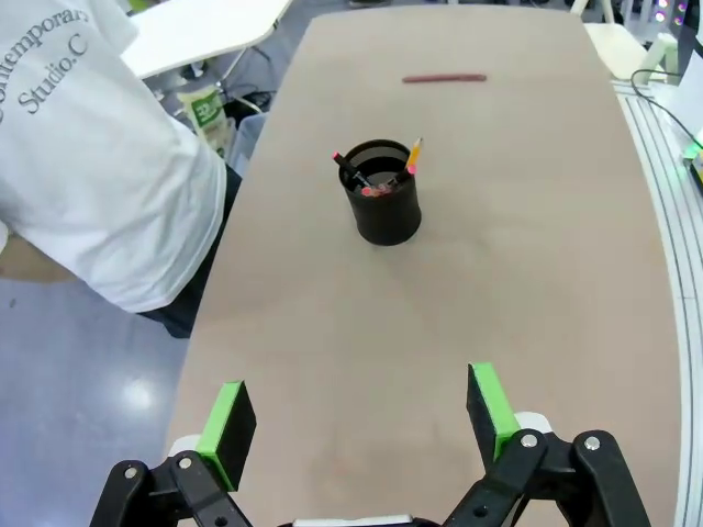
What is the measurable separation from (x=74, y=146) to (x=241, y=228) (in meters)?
0.275

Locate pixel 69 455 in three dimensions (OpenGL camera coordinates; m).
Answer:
(-1.411, -0.908, -1.465)

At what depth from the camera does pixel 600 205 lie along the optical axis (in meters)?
0.444

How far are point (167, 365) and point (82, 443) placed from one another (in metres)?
0.661

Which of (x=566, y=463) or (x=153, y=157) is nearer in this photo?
(x=566, y=463)

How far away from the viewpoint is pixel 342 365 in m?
0.431

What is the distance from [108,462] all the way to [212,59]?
2747 millimetres

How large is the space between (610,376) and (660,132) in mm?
605

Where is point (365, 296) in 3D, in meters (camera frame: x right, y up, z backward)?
(0.013, -0.029, -0.461)

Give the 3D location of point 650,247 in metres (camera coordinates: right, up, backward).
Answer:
(0.372, 0.031, -0.403)

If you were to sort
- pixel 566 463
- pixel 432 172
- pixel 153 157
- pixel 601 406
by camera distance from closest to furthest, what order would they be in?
pixel 566 463 < pixel 601 406 < pixel 432 172 < pixel 153 157

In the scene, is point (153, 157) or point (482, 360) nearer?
point (482, 360)

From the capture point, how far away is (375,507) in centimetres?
35.5

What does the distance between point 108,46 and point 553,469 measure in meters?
0.679

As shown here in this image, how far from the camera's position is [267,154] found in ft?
1.978

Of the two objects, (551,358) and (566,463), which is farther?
(551,358)

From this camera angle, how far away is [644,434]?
0.318 meters

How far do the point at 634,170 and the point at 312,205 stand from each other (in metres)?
0.463

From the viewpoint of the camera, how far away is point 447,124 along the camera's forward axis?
55.2 cm

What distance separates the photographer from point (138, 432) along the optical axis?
1458 millimetres

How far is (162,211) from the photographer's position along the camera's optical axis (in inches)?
23.30

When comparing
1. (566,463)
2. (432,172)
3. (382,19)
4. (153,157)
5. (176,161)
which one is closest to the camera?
(566,463)

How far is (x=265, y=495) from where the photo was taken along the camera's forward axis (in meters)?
0.381
